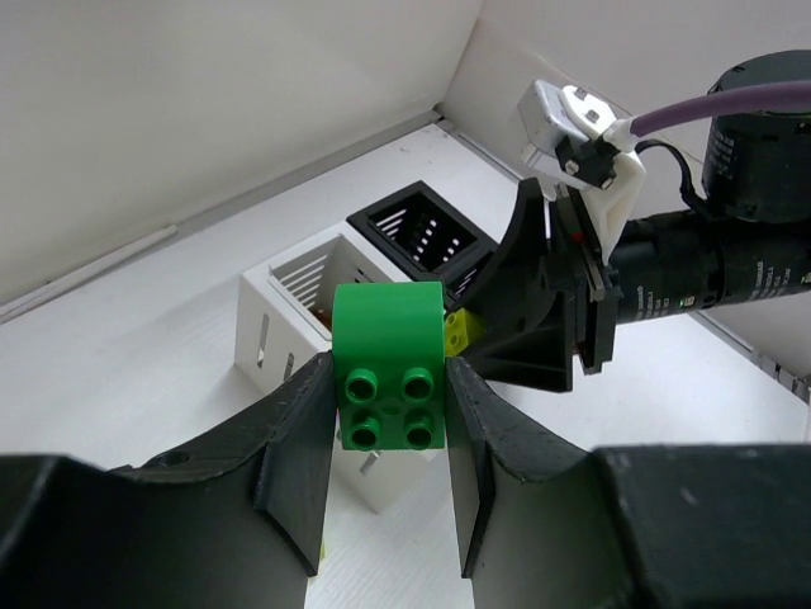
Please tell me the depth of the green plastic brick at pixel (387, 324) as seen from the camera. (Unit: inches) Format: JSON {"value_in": 5.4}
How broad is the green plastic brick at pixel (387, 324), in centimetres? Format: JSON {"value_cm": 3.0}
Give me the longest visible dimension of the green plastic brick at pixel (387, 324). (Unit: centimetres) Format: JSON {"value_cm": 4.9}
